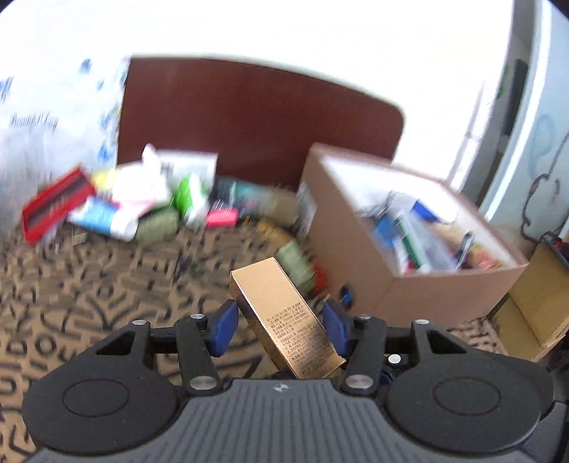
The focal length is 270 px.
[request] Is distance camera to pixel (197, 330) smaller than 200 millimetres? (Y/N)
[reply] Y
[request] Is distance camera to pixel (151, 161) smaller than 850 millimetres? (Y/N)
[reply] Y
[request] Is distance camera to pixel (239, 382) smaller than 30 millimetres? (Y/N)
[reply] N
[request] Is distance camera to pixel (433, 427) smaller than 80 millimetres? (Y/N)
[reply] Y
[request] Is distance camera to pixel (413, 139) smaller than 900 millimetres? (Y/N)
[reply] Y
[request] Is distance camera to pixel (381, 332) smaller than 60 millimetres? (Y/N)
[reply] N
